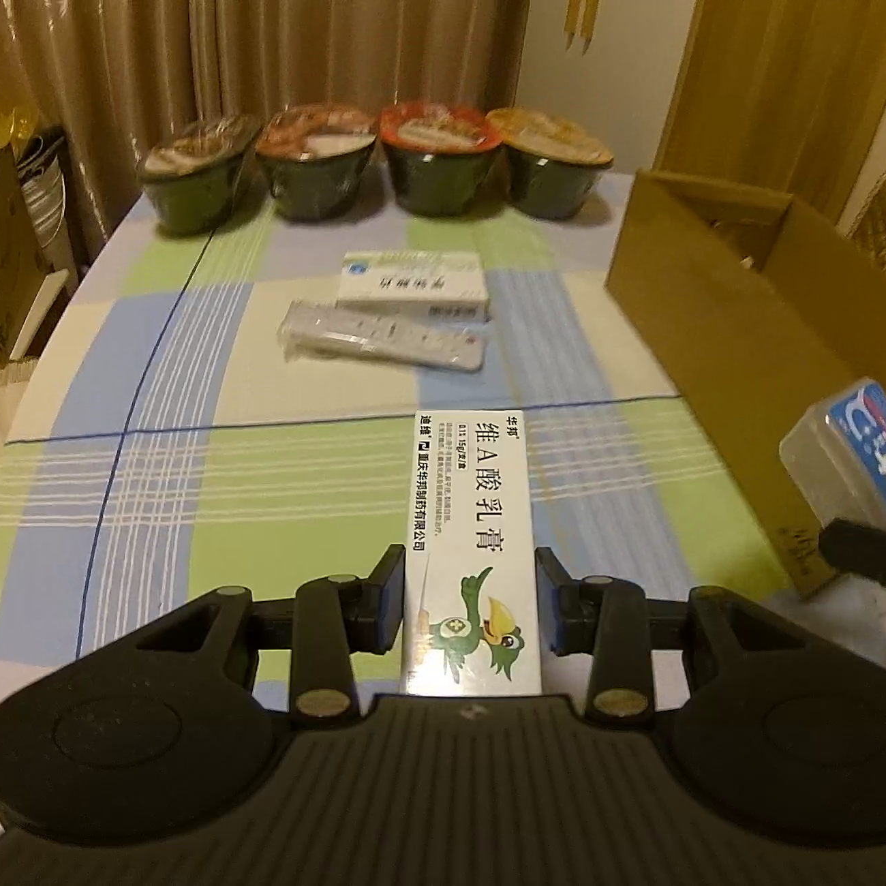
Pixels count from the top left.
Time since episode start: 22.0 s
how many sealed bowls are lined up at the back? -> There are four bowls.
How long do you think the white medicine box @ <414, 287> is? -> Looks like 12.1 cm.
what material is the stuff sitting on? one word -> Cloth
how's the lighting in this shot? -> Dim, warm indoor light
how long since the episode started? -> 22.0 s
